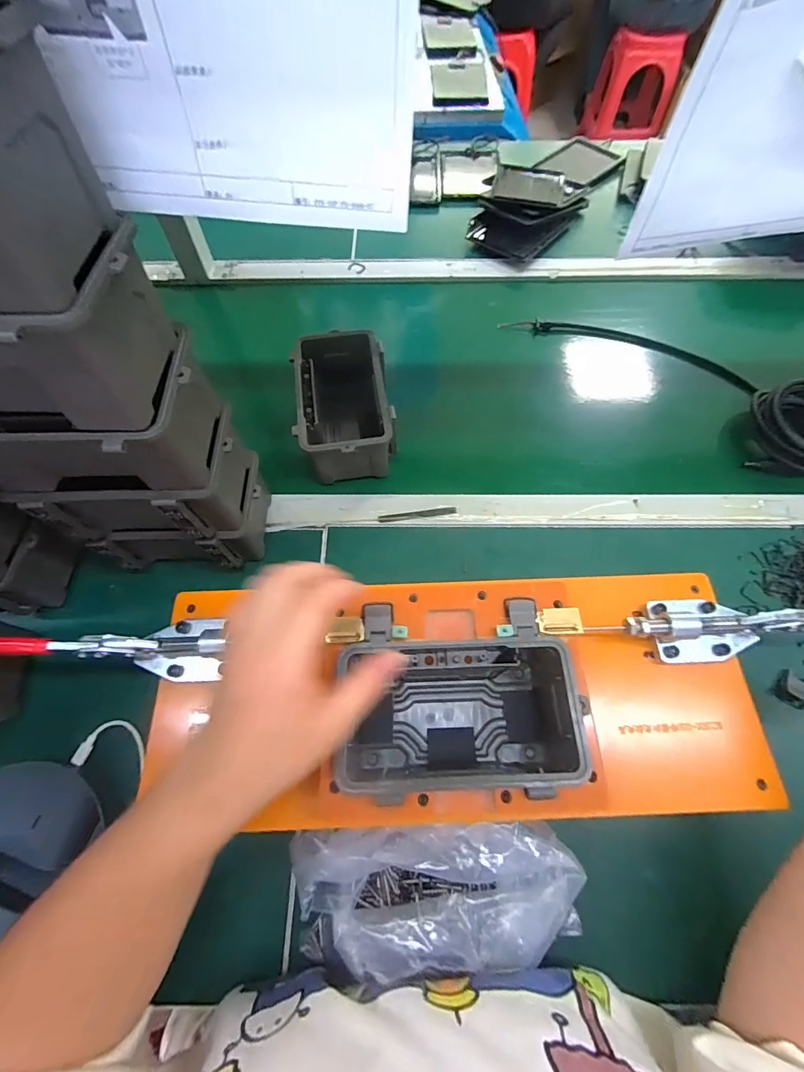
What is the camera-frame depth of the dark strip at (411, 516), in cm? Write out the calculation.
Opposite edges: (377, 520), (456, 510)
Real span across the view ≈ 9.2 cm
Span in the image = √((456 - 377)² + (520 - 510)²) = 80 px
Focal length ≈ 430 px
Depth = focal length × real span / span in the image = 430 × 9.2 / 80 = 49.4 cm
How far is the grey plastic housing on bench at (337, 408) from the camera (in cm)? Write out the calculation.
Opposite edges: (341, 332), (341, 481)
Real span across the view ≈ 18.2 cm
Span in the image = 481 - 332 = 149 px
Depth = focal length × real span / span in the image = 430 × 18.2 / 149 = 52.5 cm
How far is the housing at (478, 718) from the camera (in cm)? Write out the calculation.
Opposite edges: (334, 765), (588, 753)
Real span across the view ≈ 20.2 cm
Span in the image = √((588 - 334)² + (765 - 753)²) = 254 px
Depth = focal length × real span / span in the image = 430 × 20.2 / 254 = 34.2 cm
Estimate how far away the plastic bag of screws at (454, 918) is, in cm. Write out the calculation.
Opposite edges: (296, 896), (585, 884)
Real span across the view ≈ 19.5 cm
Span in the image = √((585 - 296)² + (896 - 884)²) = 289 px
Depth = focal length × real span / span in the image = 430 × 19.5 / 289 = 29.0 cm
